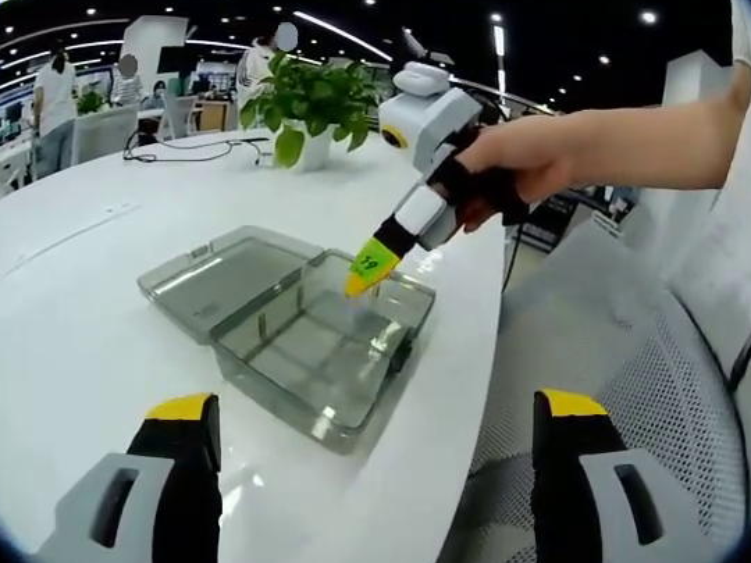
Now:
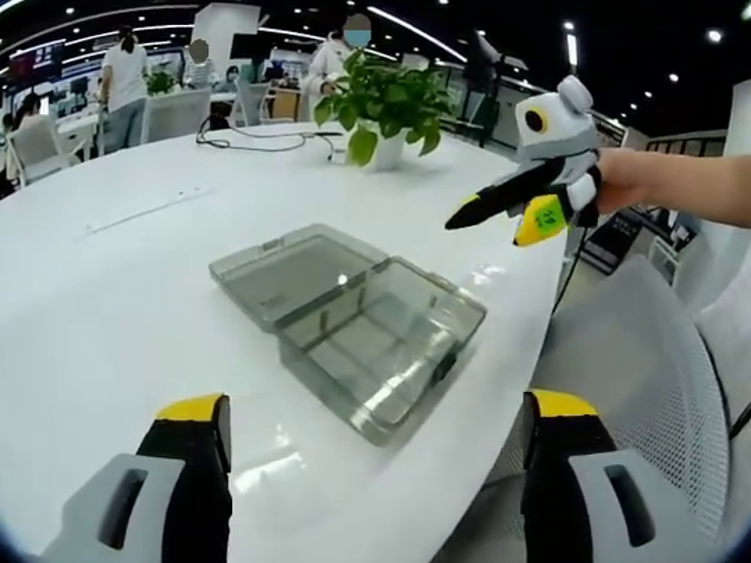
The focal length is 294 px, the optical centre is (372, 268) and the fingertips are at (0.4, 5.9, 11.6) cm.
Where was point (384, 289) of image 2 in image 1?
[323, 285]
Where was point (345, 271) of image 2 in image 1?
[280, 272]
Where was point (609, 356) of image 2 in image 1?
[571, 325]
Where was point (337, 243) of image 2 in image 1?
[269, 244]
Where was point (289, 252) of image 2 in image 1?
[220, 258]
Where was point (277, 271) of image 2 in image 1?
[209, 279]
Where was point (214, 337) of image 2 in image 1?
[150, 356]
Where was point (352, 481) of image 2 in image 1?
[324, 498]
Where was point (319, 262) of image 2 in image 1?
[252, 265]
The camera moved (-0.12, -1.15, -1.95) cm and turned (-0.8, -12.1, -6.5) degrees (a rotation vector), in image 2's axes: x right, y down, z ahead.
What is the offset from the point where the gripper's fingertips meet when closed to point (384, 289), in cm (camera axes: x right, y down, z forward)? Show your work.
Match in image 1: (323, 285)
Lens distortion: small
Without the rotation = (323, 285) rotated by (0.8, 12.1, 6.5) degrees = (384, 279)
Parallax in y = 279 - 289 = -10 px
Pixels from centre = 279 - 268 = 11 px
Depth = (focal length * move down - pixels from centre * move ahead) / parallax = (294 * (-1.15) - 11 * (-1.95)) / (-10) = (-338.1 - (-21.45)) / (-10) = -316.65 / (-10) = 31.7 cm
Right of the camera = (x - centre x) * depth / focal length = (384 - 372) * 31.7 / 294 = 1.3 cm
Down from the camera = (y - centre y) * depth / focal length = (289 - 268) * 31.7 / 294 = 2.3 cm
Offset = (right, down, depth) - fingertips = (1.3, 2.3, 31.7) - (0.4, 5.9, 11.6) = (0.9, -3.6, 20.1) cm
Between the fingers? no
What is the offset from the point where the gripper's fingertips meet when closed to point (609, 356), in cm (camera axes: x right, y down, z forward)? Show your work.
Match in image 1: (571, 325)
Lens distortion: too large to triangulate
Depth by eye: about 20.5 cm
Right of the camera: about 22.9 cm
Down from the camera: about 8.5 cm
Offset = (right, down, depth) - fingertips = (22.9, 8.5, 20.5) - (0.4, 5.9, 11.6) = (22.5, 2.6, 8.9) cm
Between the fingers? no
